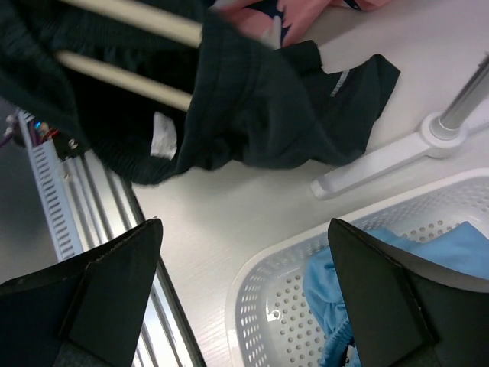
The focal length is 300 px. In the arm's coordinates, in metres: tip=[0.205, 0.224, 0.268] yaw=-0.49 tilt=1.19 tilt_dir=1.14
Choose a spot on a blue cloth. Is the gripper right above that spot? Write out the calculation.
Blue cloth: pixel (461, 250)
Spot straight below the gripper: (269, 256)
Gap right in the image ~ 0.161 m
Gap up in the image ~ -0.002 m
Image right, in the arm's axes = (cos(yaw), sin(yaw)) = (cos(-0.49), sin(-0.49)) = (0.882, -0.471)
Image up, in the arm's axes = (-sin(yaw), cos(yaw)) = (0.471, 0.882)
Move = gap right * image right + gap up * image up = 0.161 * (0.882, -0.471) + (-0.002) * (0.471, 0.882) = (0.141, -0.078) m
New position = tip + move = (0.205, 0.224) + (0.141, -0.078) = (0.346, 0.146) m
Length of the move = sqrt(0.141**2 + (-0.078)**2) = 0.161 m
Lined up (within 0.02 m)? 0.161 >= 0.02, so no
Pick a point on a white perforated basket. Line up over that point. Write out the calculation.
White perforated basket: pixel (273, 332)
Spot straight below the gripper: (269, 256)
Gap right in the image ~ -0.002 m
Gap up in the image ~ -0.083 m
Image right, in the arm's axes = (cos(yaw), sin(yaw)) = (cos(-0.49), sin(-0.49)) = (0.882, -0.471)
Image up, in the arm's axes = (-sin(yaw), cos(yaw)) = (0.471, 0.882)
Move = gap right * image right + gap up * image up = -0.002 * (0.882, -0.471) + (-0.083) * (0.471, 0.882) = (-0.041, -0.072) m
New position = tip + move = (0.205, 0.224) + (-0.041, -0.072) = (0.164, 0.152) m
Length of the move = sqrt((-0.041)**2 + (-0.072)**2) = 0.083 m
Lined up before moving (within 0.02 m)? 0.083 >= 0.02, so no
